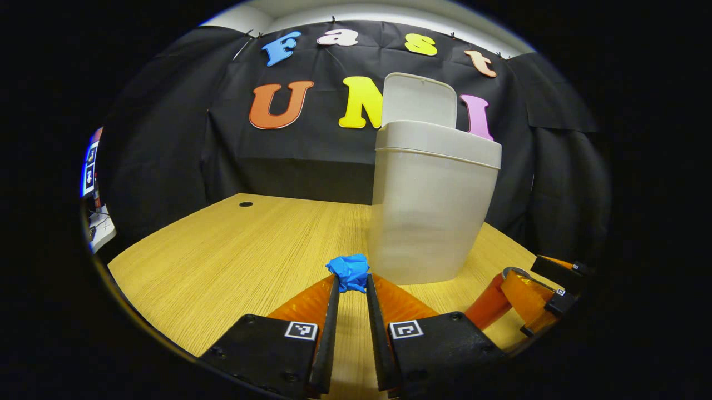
What's the depth of the wooden desktop at pixel (233, 261) in this frame (centimeters)?
26cm

What's the depth to the crumpled paper at pixel (349, 271) (centimeters)?
14cm

What's the difference between how far point (265, 270) is and how far point (419, 145) is from the camera (centimeters)?
8cm

What distance separates point (275, 133) from the camera (centimeters)?
61cm

Estimate depth: point (251, 223). (Unit: centimeters)
41cm

What depth would a depth sensor at the camera report for point (408, 154) (centimeters)?
19cm

